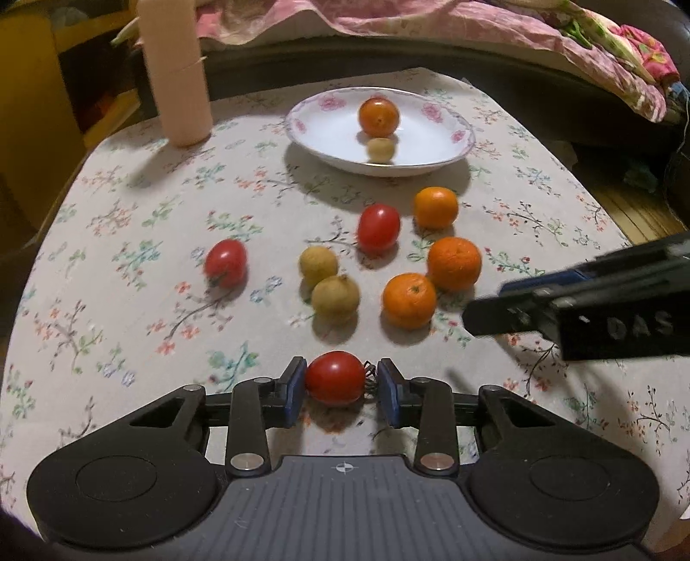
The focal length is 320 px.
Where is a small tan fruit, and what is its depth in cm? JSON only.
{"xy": [317, 260], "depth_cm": 18.9}
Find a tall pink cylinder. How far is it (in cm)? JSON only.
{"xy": [188, 92], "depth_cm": 26.5}
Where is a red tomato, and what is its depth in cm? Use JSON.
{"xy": [334, 380], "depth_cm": 13.8}
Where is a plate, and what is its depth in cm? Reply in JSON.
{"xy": [432, 137], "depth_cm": 31.0}
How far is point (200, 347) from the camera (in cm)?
17.8
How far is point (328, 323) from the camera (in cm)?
19.2
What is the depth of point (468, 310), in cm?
14.8
